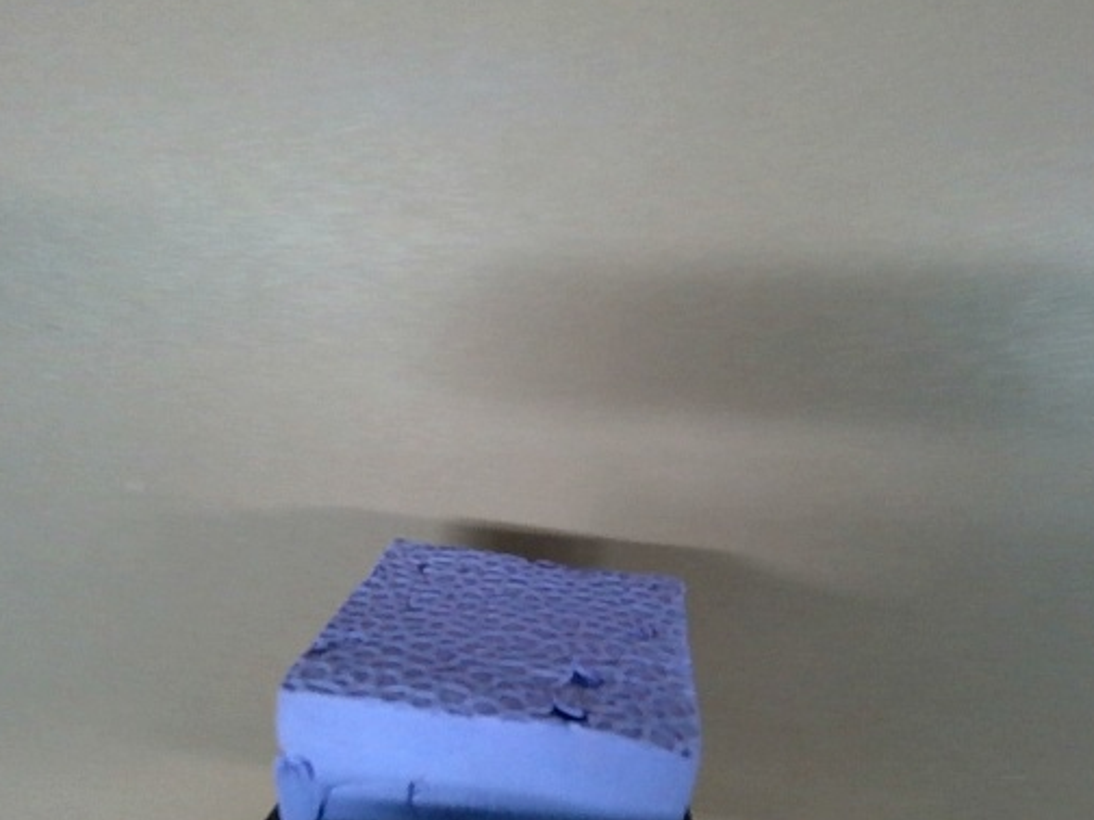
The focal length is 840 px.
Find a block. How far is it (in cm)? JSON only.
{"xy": [489, 719], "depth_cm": 11.4}
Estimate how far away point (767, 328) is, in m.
0.18
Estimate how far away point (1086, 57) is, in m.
0.17
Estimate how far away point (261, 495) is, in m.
0.20
